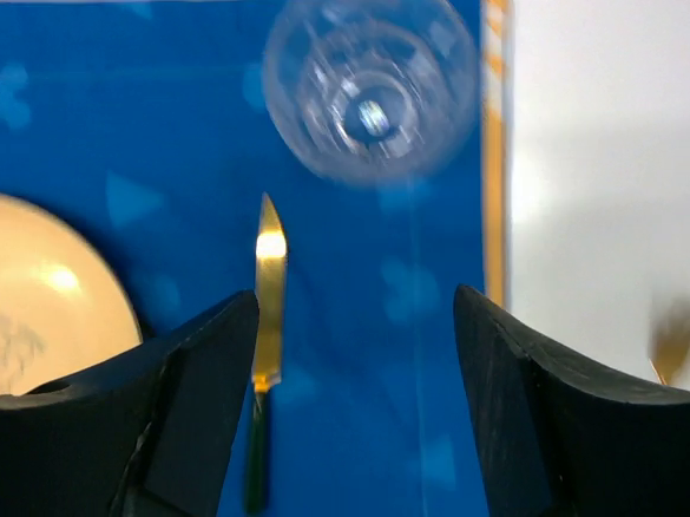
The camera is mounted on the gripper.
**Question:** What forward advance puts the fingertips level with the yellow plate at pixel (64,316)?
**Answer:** 5.8 centimeters

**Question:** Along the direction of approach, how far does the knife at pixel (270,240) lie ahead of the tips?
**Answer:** 9.1 centimeters

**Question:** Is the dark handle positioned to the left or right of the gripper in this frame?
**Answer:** left

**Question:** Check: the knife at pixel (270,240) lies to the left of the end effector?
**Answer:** yes

